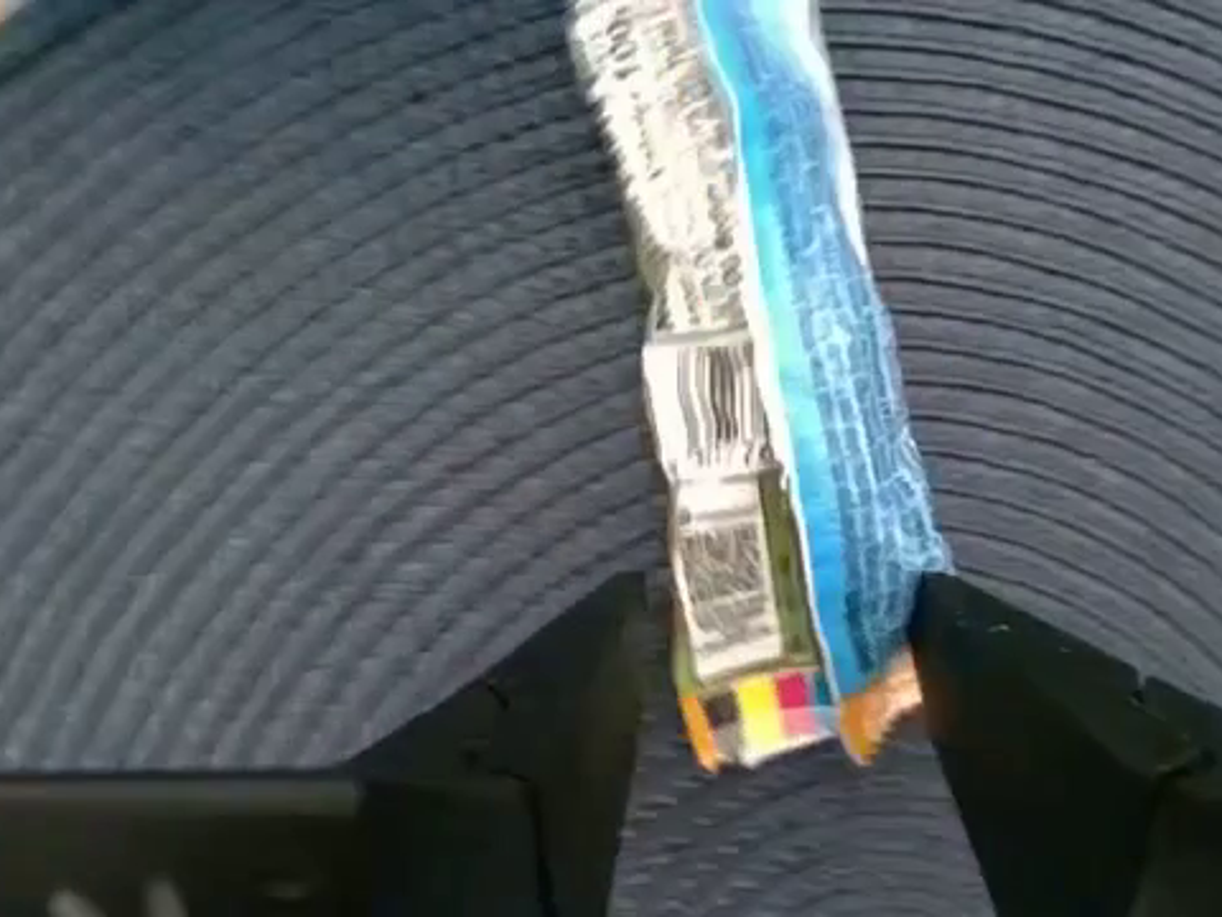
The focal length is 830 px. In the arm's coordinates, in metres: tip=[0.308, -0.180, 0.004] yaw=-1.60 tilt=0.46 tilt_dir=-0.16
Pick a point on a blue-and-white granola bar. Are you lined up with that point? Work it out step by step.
Blue-and-white granola bar: pixel (762, 383)
Going straight down, the gripper lands at: (785, 601)
Offset right in the picture ≈ -0.004 m
Offset up in the picture ≈ 0.028 m
Picture right, in the arm's axes = (cos(yaw), sin(yaw)) = (cos(-1.60), sin(-1.60)) = (-0.029, -1.000)
Picture up, in the arm's axes = (-sin(yaw), cos(yaw)) = (1.000, -0.029)
Move = offset right × picture right + offset up × picture up = -0.004 × (-0.029, -1.000) + 0.028 × (1.000, -0.029) = (0.028, 0.003) m
Goal = tip + move = (0.308, -0.180) + (0.028, 0.003) = (0.336, -0.177) m
Distance to move = √(0.028² + 0.003²) = 0.028 m
Lined up (within 0.02 m)? 0.028 ≥ 0.02, so no
